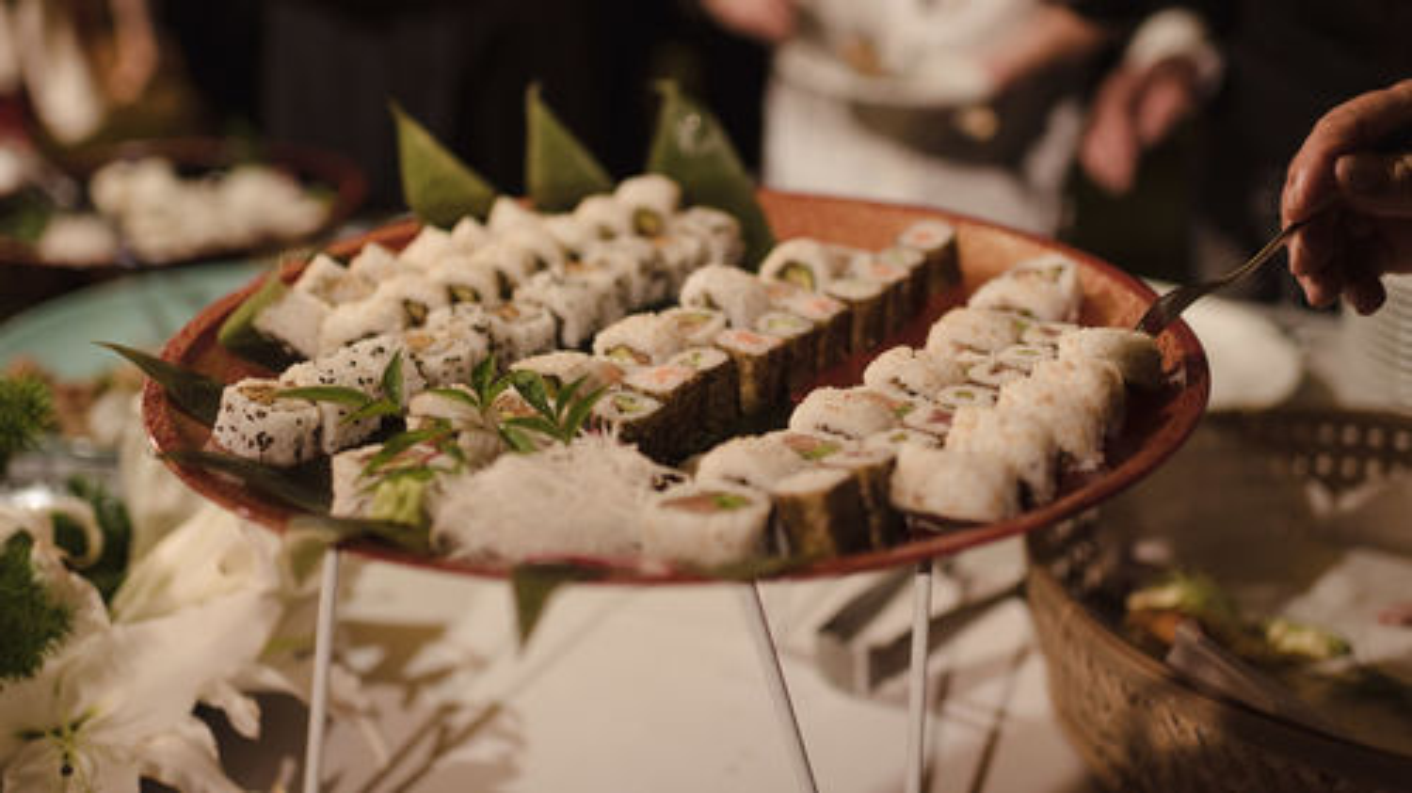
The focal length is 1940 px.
For this image, determine the depth of the serving utensil at pixel (x=1218, y=283). I need it in millimetres.
718
